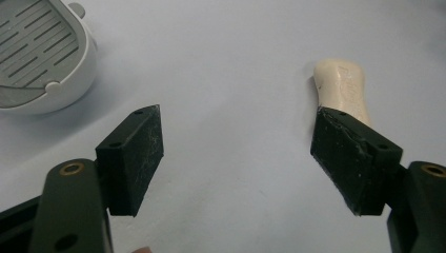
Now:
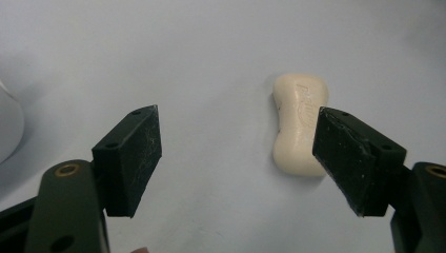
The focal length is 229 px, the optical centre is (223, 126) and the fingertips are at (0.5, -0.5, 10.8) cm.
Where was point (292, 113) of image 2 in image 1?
[334, 89]
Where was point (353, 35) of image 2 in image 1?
[383, 38]
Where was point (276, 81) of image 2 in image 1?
[317, 64]
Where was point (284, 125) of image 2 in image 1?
[325, 101]
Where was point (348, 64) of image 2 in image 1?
[379, 61]
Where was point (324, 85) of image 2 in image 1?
[361, 70]
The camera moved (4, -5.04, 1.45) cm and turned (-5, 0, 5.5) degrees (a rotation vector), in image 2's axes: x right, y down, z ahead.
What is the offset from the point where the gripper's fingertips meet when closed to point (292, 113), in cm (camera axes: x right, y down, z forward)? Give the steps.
Match in image 1: (334, 89)
Lens distortion: small
Without the rotation = (334, 89) rotated by (5, 0, -5.5) degrees = (331, 57)
Shift in y = 57 - 113 = -56 px
Pixels from centre = 57 - 126 = -69 px
Depth = (focal length · move down - pixels from centre · move ahead) / shift = (229 · (-5.04) - (-69) · 1.45) / (-56) = (-1154.16 - (-100.05)) / (-56) = -1054.11 / (-56) = 18.8 cm
Right of the camera = (x - centre x) · depth / focal length = (292 - 223) · 18.8 / 229 = 5.7 cm
Down from the camera = (y - centre y) · depth / focal length = (113 - 126) · 18.8 / 229 = -1.1 cm
From the fingertips = (right, down, depth) - fingertips = (5.7, -1.1, 18.8) - (0.5, -0.5, 10.8) = (5.2, -0.6, 8.0) cm
Between the fingers? no
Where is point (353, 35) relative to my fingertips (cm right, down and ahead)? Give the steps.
Match in image 1: (383, 38)
Lens distortion: small
Without the rotation = (383, 38) rotated by (5, 0, -5.5) degrees = (379, -2)
Shift in y = -2 - 35 = -37 px
Pixels from centre = -2 - 126 = -128 px
Depth = (focal length · move down - pixels from centre · move ahead) / shift = (229 · (-5.04) - (-128) · 1.45) / (-37) = (-1154.16 - (-185.6)) / (-37) = -968.56 / (-37) = 26.2 cm
Right of the camera ≈ 15.2 cm
Down from the camera ≈ -10.5 cm
From the fingertips = (right, down, depth) - fingertips = (15.2, -10.5, 26.2) - (0.5, -0.5, 10.8) = (14.7, -10.0, 15.4) cm
Between the fingers? no
